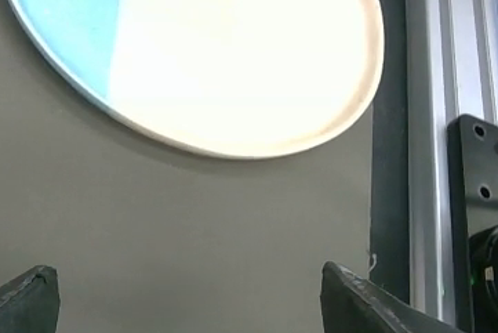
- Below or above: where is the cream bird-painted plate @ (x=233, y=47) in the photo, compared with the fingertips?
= above
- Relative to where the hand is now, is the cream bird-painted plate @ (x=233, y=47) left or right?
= right
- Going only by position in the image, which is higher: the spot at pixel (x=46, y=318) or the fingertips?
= the fingertips
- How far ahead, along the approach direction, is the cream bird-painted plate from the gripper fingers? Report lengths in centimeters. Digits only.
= 15.1
